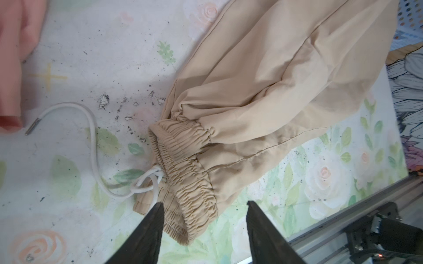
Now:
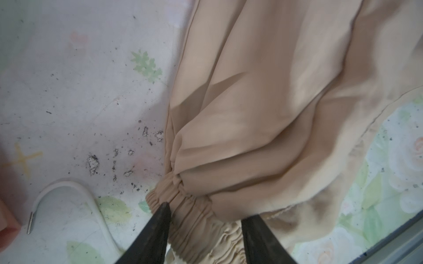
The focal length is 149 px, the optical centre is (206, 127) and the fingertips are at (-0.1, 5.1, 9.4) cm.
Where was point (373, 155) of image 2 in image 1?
[296, 168]
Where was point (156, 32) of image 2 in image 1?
[179, 37]
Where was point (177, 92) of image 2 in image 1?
[184, 75]
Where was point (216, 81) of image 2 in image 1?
[212, 75]
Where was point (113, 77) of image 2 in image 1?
[142, 50]
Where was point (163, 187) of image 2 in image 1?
[164, 120]
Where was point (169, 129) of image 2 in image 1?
[171, 95]
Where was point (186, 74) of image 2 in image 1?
[192, 67]
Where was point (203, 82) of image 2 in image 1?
[204, 74]
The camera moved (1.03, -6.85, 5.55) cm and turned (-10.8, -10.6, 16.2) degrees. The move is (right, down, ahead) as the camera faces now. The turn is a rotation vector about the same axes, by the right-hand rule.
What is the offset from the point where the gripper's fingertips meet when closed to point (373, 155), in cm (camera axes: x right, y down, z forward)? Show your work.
Match in image 1: (296, 168)
Lens distortion: small
Corrected for the turn = (296, 168) rotated by (10.8, 10.6, -16.2) degrees = (342, 109)
Disparity in y = 109 - 155 = -46 px
Pixels from centre = 109 - 127 = -18 px
Depth = (focal length · move down - pixels from centre · move ahead) / disparity = (149 · (-6.85) - (-18) · 5.55) / (-46) = (-1020.65 - (-99.9)) / (-46) = -920.75 / (-46) = 20.0 cm
Right of the camera ≈ 22.5 cm
Down from the camera ≈ 3.5 cm
From the fingertips = (right, down, depth) - fingertips = (22.5, 3.5, 20.0) - (-0.1, 5.1, 9.4) = (22.6, -1.6, 10.6) cm
Would closing now pinch that exact spot? no
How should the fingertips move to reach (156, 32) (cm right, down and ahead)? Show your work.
Match in image 1: (179, 37)
Lens distortion: small, but non-square pixels can throw off triangulation
Depth ≈ 15.4 cm
Right of the camera ≈ -5.1 cm
Down from the camera ≈ -9.2 cm
From the fingertips = (right, down, depth) - fingertips = (-5.1, -9.2, 15.4) - (-0.1, 5.1, 9.4) = (-5.0, -14.3, 6.0) cm
Would closing now pinch that exact spot? no
